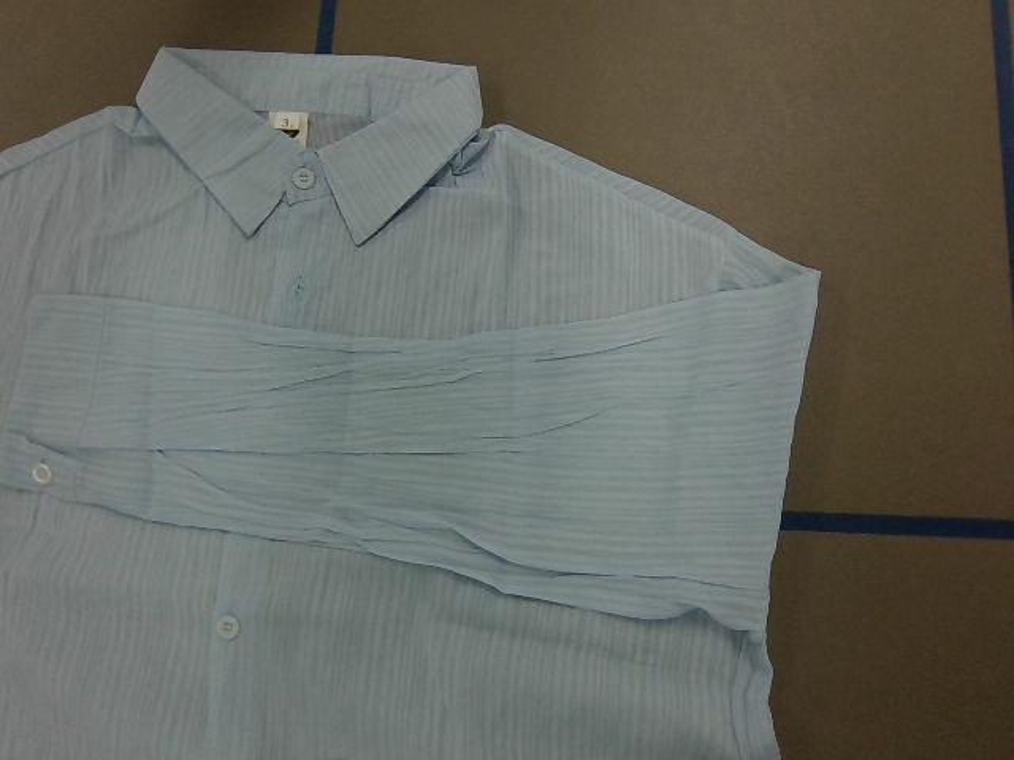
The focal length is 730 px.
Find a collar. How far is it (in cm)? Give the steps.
Location: (202, 98)
Endpoints: (165, 142), (453, 154)
Apparent size = sqrt((453 - 165)^2 + (154 - 142)^2) = 288 px
Actual size: about 17.8 cm
Depth = focal length * actual size / apparent size = 730 * 17.8 / 288 = 45.1 cm
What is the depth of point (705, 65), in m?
0.431
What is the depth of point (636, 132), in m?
0.427
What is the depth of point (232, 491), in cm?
40.3
